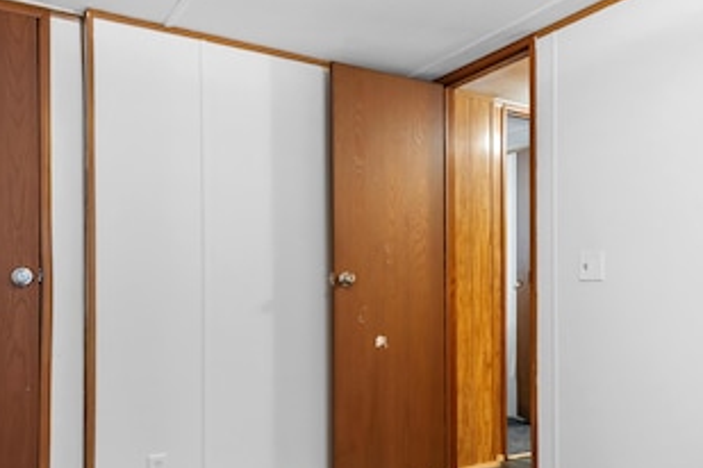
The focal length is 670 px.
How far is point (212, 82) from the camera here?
323 cm

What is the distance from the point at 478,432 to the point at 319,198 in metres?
1.76

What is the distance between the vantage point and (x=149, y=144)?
3042mm

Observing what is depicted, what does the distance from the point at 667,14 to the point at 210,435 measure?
2589 millimetres

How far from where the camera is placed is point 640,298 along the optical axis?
2496 mm

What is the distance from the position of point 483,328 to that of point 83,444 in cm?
234

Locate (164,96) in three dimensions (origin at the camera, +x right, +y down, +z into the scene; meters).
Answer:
(-0.82, -0.60, 3.10)

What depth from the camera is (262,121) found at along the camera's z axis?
132 inches

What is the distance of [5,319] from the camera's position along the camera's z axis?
2776 millimetres

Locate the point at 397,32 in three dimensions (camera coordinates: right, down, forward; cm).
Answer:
(22, -92, 317)

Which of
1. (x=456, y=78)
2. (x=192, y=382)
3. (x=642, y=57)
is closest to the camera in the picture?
(x=642, y=57)

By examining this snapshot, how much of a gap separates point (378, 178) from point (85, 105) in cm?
141

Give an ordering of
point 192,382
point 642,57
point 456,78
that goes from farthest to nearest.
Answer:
point 456,78, point 192,382, point 642,57

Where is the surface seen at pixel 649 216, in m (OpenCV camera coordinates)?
(1.14, -0.06, 2.49)

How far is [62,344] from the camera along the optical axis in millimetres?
2857

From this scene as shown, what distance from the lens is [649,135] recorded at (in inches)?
98.8

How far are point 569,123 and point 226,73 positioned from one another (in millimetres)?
1598

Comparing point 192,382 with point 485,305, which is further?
point 485,305

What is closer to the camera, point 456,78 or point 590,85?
point 590,85

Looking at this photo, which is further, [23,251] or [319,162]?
[319,162]

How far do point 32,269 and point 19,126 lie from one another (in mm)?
587

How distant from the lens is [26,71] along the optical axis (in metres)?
2.90

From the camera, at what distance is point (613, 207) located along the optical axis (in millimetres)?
2637
